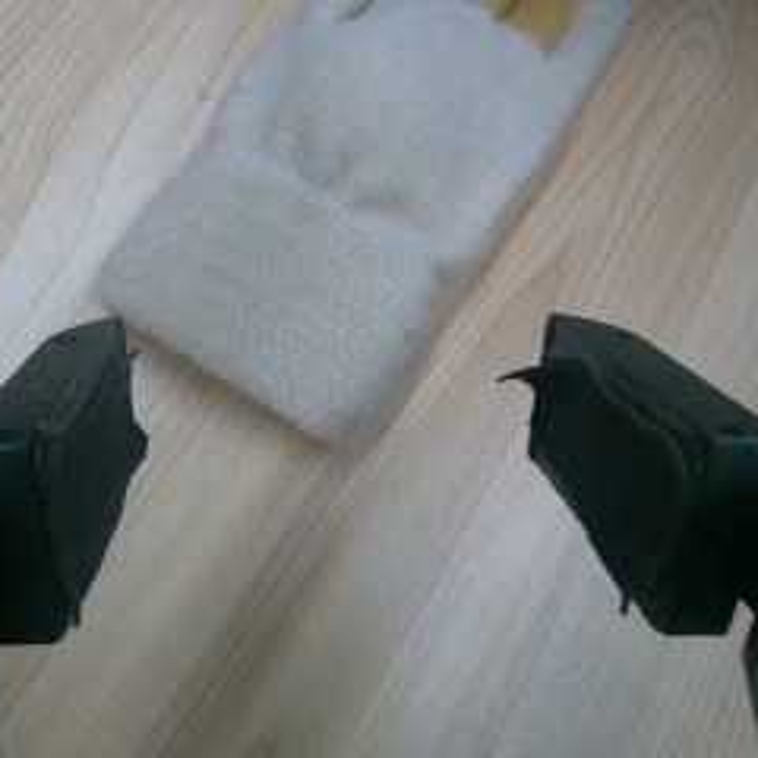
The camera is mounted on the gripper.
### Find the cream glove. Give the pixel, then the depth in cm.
(x=364, y=206), 17.3 centimeters

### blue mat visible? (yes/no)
no

